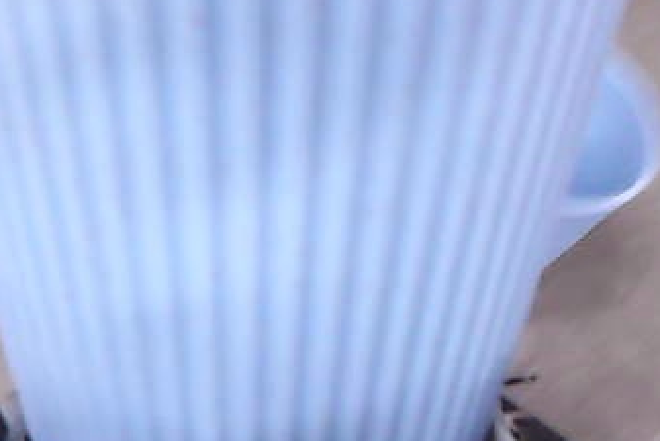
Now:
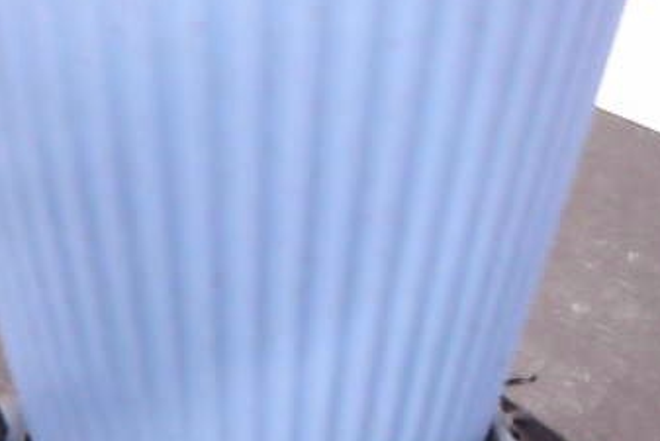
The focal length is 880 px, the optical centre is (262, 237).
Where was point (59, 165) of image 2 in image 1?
moved
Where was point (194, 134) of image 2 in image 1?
moved
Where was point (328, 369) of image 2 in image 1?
moved
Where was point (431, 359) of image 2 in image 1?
moved
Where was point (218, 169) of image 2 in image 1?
moved
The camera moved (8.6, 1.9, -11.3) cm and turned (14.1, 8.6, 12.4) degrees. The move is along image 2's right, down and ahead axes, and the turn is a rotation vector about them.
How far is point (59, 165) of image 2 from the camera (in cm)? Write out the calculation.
Same point in image 1: it moved, so can't triangulate
Estimated depth ≈ 7.0 cm
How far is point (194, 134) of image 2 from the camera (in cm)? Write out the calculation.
Same point in image 1: it moved, so can't triangulate
Estimated depth ≈ 6.6 cm
